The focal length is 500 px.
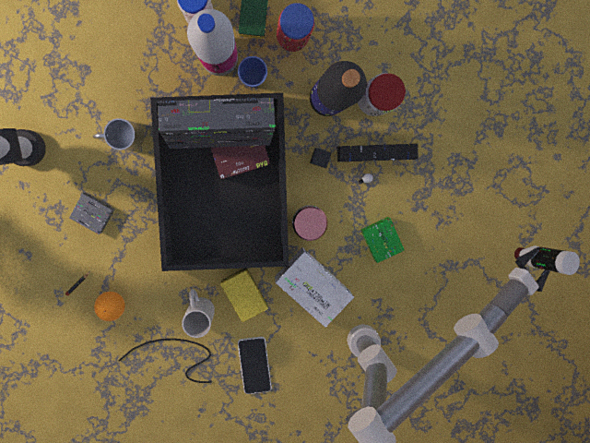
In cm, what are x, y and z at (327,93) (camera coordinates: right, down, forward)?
(6.3, -24.6, 96.8)

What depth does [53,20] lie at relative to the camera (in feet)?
3.732

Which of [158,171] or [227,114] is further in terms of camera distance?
[158,171]

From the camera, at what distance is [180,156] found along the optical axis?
1197 mm

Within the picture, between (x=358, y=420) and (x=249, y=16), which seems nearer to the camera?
(x=358, y=420)

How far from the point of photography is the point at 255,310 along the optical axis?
123.0 centimetres

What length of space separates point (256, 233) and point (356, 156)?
306 millimetres

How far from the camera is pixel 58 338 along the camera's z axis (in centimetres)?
123.6

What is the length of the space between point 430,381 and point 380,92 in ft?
1.974

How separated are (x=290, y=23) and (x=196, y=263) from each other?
577mm

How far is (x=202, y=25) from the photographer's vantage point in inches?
34.23

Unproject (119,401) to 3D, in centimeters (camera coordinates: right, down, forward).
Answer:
(-45.6, 46.6, 126.9)

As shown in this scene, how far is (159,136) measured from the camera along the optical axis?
3.683 ft

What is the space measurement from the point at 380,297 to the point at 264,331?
30.8cm

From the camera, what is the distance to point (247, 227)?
4.041 feet

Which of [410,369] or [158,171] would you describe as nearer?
[158,171]

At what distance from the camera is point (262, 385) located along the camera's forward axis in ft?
4.208

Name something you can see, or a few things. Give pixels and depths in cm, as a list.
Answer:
- phone (254, 365): 127.4 cm
- box (239, 159): 116.0 cm
